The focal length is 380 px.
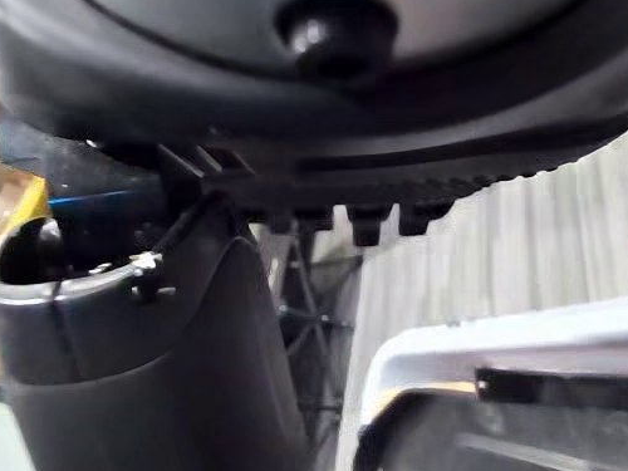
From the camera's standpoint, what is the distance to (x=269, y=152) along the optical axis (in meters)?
0.06

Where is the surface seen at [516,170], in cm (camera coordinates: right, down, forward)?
(3.7, -1.2, 7.1)

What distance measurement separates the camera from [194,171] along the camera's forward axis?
0.07 m

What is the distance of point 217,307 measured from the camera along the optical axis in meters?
0.06

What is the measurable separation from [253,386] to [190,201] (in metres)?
0.04

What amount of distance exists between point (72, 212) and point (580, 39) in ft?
0.25

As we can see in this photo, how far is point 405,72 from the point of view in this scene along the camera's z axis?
0.05 meters

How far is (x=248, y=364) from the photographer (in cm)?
6.5

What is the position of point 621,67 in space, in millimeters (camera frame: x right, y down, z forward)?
(41, -23, 54)

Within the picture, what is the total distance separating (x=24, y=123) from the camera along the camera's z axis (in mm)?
60

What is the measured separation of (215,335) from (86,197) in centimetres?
3.1

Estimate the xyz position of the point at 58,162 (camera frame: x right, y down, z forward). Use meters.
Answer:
(-0.041, -0.012, 0.061)

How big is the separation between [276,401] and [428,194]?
51 millimetres

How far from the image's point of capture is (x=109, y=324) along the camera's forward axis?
49 millimetres

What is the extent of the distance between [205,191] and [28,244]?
1.21 inches

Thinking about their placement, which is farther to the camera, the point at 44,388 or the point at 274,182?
the point at 274,182

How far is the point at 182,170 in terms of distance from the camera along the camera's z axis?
0.212ft

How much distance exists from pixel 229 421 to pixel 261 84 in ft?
0.17

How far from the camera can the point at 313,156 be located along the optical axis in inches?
2.51

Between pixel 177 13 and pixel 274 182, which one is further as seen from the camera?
pixel 274 182
